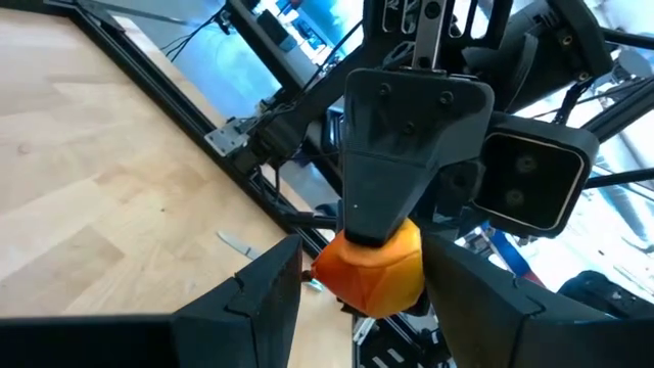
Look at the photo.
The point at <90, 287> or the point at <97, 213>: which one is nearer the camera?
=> point at <90, 287>
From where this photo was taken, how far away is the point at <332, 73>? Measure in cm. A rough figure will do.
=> 54
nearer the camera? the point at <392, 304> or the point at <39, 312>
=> point at <392, 304>
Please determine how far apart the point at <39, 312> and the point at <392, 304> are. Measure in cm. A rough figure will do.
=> 31
